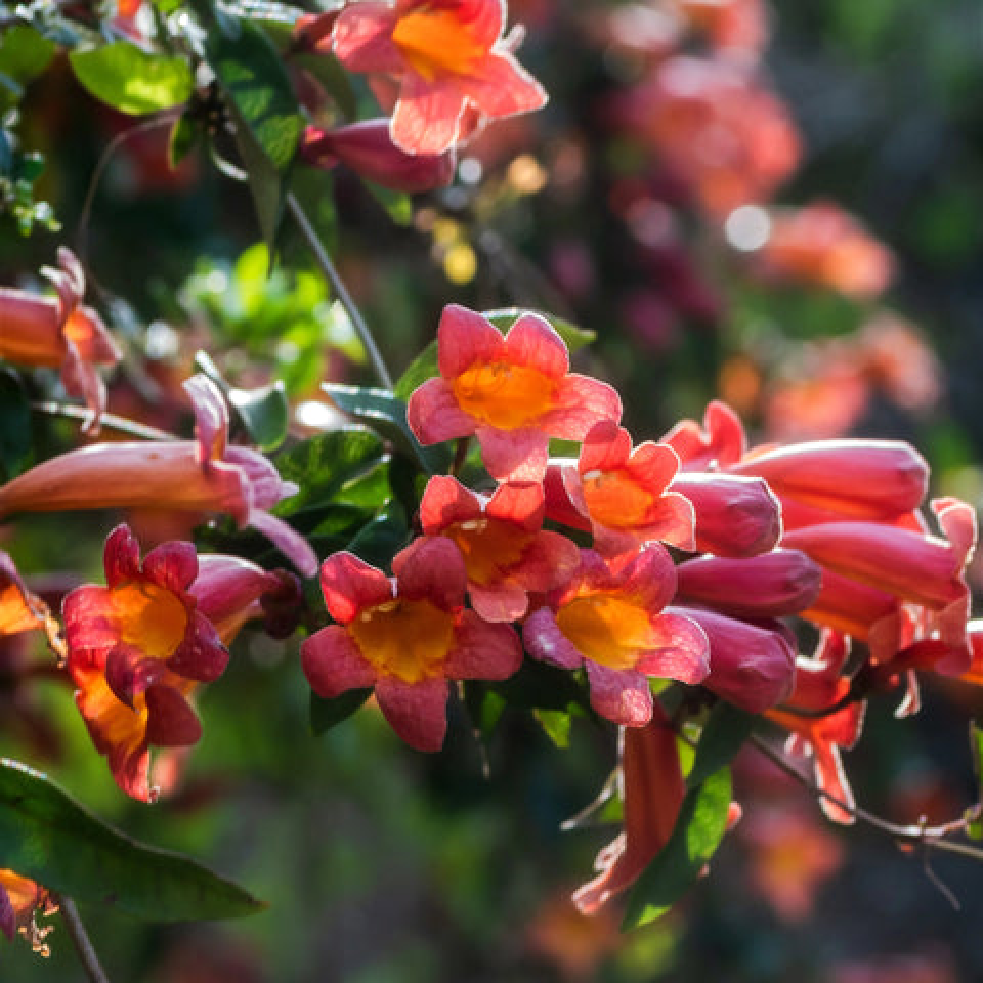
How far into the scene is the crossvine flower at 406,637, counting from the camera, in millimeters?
The camera is 369 mm from the crossvine flower at 406,637.

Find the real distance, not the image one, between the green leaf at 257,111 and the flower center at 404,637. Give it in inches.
Roughly 4.9 in.

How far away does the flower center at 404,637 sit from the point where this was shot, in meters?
That's 0.369 m.

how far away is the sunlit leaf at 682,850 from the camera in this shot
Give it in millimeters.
408 mm.

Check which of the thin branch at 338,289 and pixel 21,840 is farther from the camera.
My answer is the thin branch at 338,289.

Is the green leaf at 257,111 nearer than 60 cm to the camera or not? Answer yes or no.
Yes.

